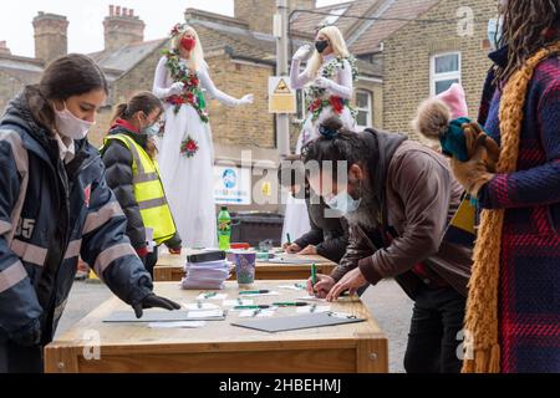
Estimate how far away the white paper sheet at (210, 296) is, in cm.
377.3
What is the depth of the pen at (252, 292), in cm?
390.4
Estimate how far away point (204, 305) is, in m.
3.44
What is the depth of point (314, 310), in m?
3.29
